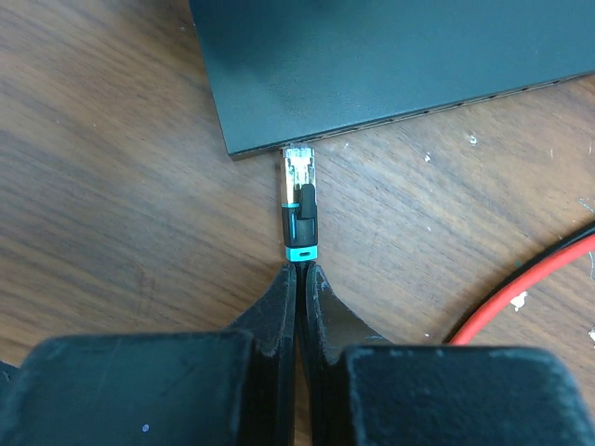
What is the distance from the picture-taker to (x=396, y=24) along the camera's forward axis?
12.5 centimetres

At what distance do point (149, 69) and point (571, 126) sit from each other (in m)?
0.18

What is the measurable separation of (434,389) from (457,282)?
14.4 cm

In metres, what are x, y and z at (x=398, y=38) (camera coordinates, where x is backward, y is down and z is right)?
(-0.126, -0.066, 0.032)

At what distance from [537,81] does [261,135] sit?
0.343 feet

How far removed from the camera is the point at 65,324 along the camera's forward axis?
143mm

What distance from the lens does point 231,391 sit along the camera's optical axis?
33 mm

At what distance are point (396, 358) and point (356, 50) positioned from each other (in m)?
0.12

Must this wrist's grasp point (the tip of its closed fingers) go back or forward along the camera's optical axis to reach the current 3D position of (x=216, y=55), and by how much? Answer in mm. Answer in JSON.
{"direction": "back", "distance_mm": 32}

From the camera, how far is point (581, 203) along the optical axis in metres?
0.17

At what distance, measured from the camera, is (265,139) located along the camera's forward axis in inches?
4.87

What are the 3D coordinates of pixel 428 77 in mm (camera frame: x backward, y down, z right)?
(-128, -53, 43)

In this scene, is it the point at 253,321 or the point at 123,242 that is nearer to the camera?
the point at 253,321

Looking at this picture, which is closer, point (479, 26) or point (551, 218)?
point (479, 26)

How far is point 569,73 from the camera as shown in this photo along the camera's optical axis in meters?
0.14

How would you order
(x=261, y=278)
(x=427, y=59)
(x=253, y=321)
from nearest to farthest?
(x=253, y=321) → (x=427, y=59) → (x=261, y=278)

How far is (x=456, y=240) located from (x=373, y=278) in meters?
0.04

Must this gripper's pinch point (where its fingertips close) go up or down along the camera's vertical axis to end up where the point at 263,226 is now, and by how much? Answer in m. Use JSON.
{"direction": "up", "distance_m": 0.019}

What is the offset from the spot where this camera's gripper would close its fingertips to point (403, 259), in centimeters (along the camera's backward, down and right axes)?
(-0.9, -0.4, 4.4)

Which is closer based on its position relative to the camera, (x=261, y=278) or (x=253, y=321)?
(x=253, y=321)

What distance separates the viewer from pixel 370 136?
15.1cm

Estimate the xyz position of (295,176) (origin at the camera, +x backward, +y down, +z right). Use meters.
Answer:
(-0.135, -0.019, -0.004)

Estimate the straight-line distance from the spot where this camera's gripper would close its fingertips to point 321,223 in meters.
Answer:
0.02

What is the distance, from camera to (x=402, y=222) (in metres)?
0.16

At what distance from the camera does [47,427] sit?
2.9 cm

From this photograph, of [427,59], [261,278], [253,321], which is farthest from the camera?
[261,278]

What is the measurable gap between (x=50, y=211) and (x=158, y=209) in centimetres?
4.0
